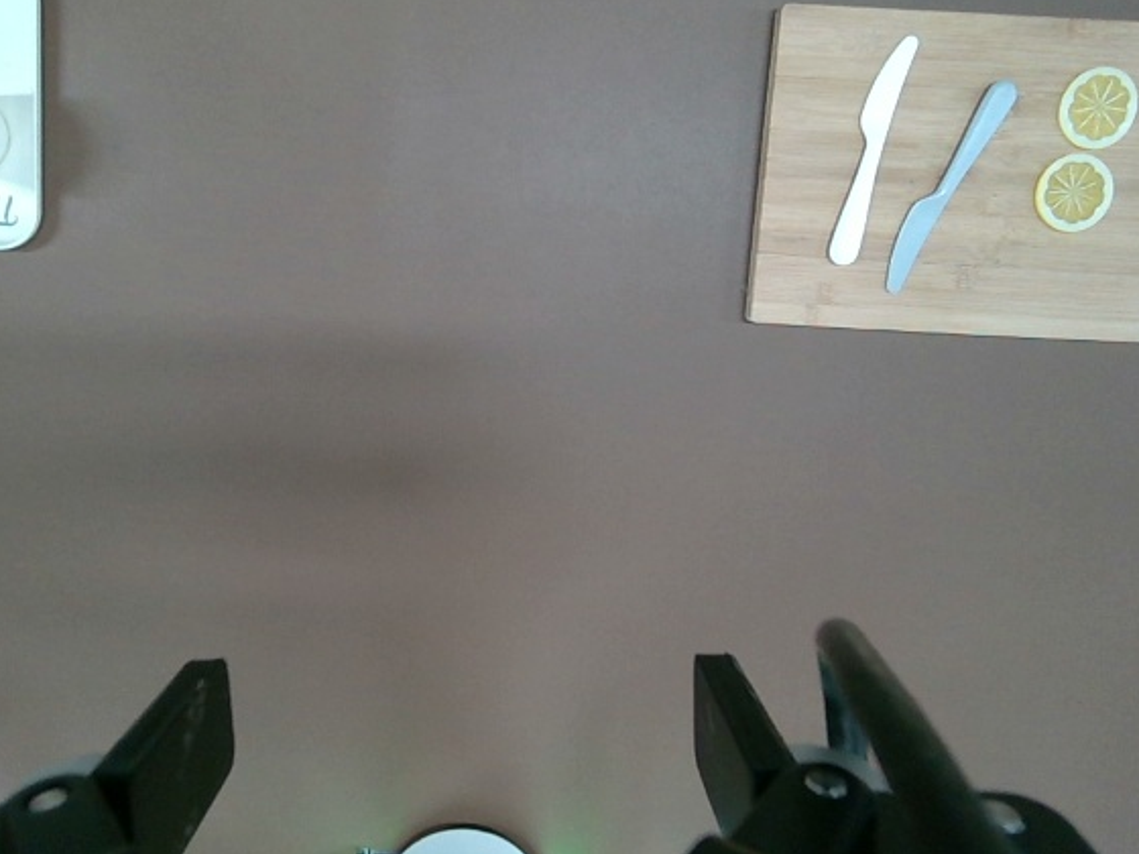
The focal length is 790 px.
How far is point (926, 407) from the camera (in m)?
0.642
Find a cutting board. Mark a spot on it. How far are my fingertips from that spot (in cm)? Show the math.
Where the fingertips would meet: at (461, 667), depth ≈ 16.4 cm
Cutting board: at (993, 271), depth ≈ 61.1 cm
Forward = object depth - fingertip depth = 61.1 - 16.4 = 44.7 cm
Right of the fingertips ≈ 38.7 cm
Down from the fingertips ≈ -14.6 cm
Total distance = sqrt(forward^2 + right^2 + down^2) = sqrt(44.7^2 + 38.7^2 + (-14.6)^2) = 60.9 cm
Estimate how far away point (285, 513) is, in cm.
66.2
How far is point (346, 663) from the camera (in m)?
0.688
